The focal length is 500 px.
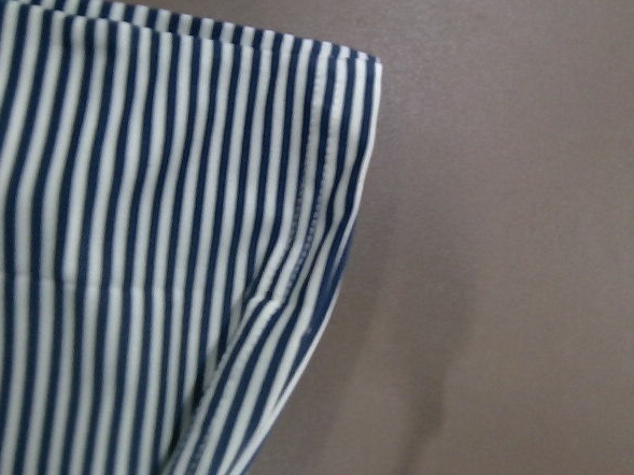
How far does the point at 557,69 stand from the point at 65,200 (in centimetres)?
17.6

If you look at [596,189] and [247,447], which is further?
[596,189]

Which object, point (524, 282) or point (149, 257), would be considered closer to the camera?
point (149, 257)

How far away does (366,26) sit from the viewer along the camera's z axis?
0.17 m

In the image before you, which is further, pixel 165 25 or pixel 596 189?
pixel 596 189

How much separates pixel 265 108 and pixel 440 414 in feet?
0.40

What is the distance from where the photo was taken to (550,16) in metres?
0.19

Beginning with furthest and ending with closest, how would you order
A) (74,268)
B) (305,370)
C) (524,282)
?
1. (524,282)
2. (305,370)
3. (74,268)

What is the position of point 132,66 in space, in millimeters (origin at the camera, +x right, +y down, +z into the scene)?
(-54, -50, 145)

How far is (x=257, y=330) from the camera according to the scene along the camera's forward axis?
0.15 m

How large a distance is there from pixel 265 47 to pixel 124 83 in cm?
4.4

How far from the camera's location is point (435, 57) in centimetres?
17.4

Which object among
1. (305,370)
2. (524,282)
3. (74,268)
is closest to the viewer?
(74,268)

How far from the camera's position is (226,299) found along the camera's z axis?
0.501ft

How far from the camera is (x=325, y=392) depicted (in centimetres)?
16.5

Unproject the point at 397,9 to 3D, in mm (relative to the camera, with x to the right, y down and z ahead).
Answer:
(28, -78, 170)

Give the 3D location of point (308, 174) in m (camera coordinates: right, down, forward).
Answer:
(-0.003, -0.020, 0.157)

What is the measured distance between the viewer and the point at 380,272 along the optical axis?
0.17 meters

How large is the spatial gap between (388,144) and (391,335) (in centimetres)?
6.6

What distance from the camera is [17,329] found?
0.14 meters

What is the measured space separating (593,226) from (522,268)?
36 mm

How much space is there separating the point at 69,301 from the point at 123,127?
0.168ft

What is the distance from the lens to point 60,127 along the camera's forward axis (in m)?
0.14
